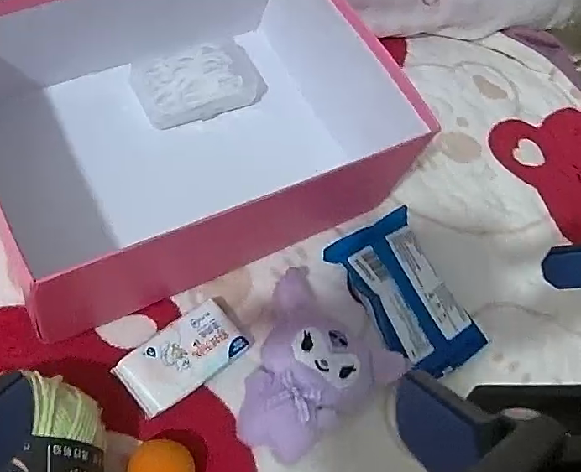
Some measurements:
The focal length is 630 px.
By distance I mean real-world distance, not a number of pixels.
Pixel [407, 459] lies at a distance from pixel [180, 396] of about 16.5 centimeters.
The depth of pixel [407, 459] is 41.4 centimeters.
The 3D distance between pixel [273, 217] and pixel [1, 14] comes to 23.0 centimeters.
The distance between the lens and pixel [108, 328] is 40.5 centimeters.
